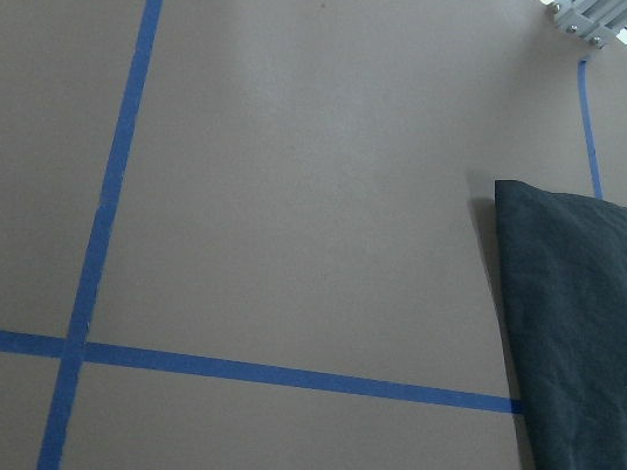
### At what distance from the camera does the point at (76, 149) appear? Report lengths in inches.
12.1 in.

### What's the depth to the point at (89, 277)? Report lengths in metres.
0.284 m.

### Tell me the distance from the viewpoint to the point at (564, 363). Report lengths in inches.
15.3 in.

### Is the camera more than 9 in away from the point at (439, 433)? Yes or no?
Yes.

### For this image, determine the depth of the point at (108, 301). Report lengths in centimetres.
28.4 cm.

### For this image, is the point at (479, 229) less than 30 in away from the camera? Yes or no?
Yes.

